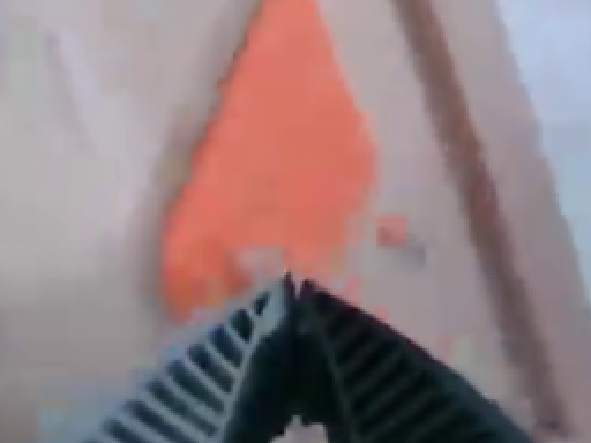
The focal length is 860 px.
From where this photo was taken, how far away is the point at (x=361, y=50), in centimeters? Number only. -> 13.7
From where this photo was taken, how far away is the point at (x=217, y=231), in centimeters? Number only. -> 13.7
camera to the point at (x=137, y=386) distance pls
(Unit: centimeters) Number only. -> 10.3
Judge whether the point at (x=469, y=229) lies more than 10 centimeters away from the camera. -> Yes.
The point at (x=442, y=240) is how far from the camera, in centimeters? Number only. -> 14.2
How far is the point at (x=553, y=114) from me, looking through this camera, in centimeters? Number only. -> 14.3
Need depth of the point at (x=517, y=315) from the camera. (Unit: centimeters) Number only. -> 14.4
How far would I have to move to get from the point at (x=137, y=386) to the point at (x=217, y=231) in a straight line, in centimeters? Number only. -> 3.9
